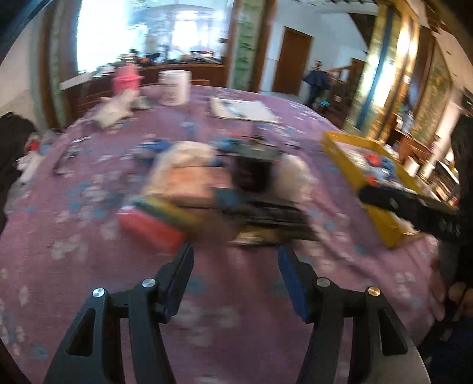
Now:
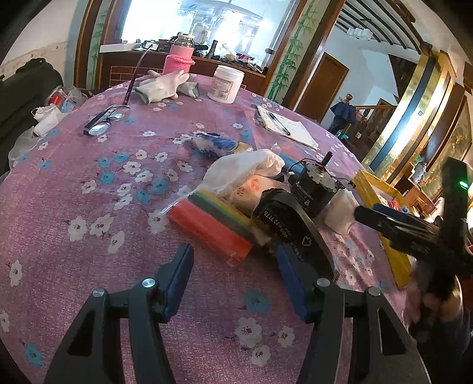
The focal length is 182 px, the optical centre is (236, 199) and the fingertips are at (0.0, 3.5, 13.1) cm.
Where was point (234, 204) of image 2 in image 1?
[167, 199]
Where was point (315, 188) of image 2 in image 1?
[251, 162]
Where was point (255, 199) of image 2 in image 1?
[183, 190]
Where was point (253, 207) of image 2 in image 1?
[183, 197]
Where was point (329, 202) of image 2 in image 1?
[272, 172]
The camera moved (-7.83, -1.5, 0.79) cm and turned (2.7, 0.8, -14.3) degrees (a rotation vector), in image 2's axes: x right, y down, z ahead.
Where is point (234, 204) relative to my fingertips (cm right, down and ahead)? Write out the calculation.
In image 1: (167, 199)
Lens distortion: small
With the camera's turn undone = (167, 199) rotated by (-2.7, -0.8, 14.3) degrees = (165, 190)
Parallax in x = 165 - 234 = -69 px
Pixels from centre = 165 - 236 = -71 px
Depth = (focal length · move right - pixels from centre · move ahead) / parallax = (182 · (-7.83) - (-71) · 0.79) / (-69) = (-1425.06 - (-56.09)) / (-69) = -1368.97 / (-69) = 19.8 cm
Right of the camera = (x - centre x) · depth / focal length = (234 - 236) · 19.8 / 182 = -0.2 cm
Down from the camera = (y - centre y) · depth / focal length = (204 - 199) · 19.8 / 182 = 0.5 cm
Offset = (right, down, depth) - fingertips = (-0.2, 0.5, 19.8) - (0.0, 3.5, 13.1) = (-0.2, -3.0, 6.7) cm
Would closing now pinch that exact spot? no
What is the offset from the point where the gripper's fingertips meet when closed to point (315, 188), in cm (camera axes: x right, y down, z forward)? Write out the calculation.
In image 1: (251, 162)
Lens distortion: too large to triangulate
Estimated depth ≈ 21.4 cm
Right of the camera ≈ 10.0 cm
Down from the camera ≈ -1.4 cm
Offset = (right, down, depth) - fingertips = (10.0, -1.4, 21.4) - (0.0, 3.5, 13.1) = (10.0, -4.9, 8.3) cm
Would closing now pinch that exact spot? no
